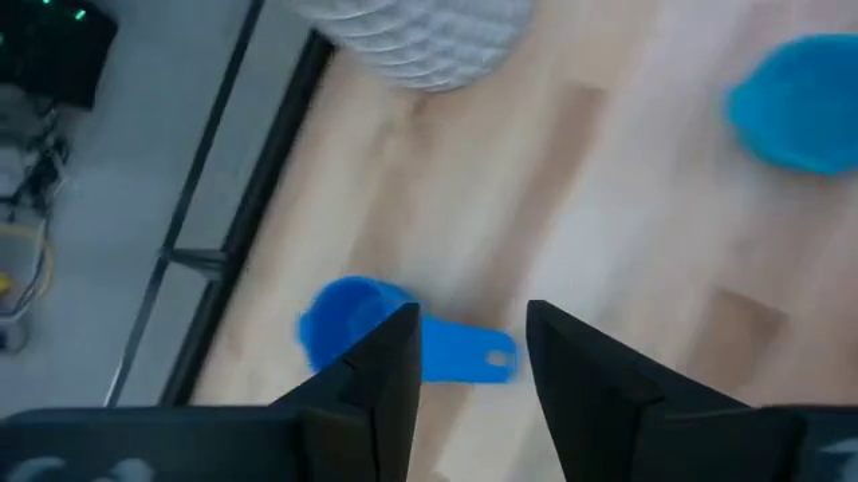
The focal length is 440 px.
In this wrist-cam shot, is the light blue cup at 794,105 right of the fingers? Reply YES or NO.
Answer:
YES
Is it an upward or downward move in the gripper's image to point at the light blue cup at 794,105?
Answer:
up
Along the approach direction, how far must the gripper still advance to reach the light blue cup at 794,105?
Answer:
~11.4 cm
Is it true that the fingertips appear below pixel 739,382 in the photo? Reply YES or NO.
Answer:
NO
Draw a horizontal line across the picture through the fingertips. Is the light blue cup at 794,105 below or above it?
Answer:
above
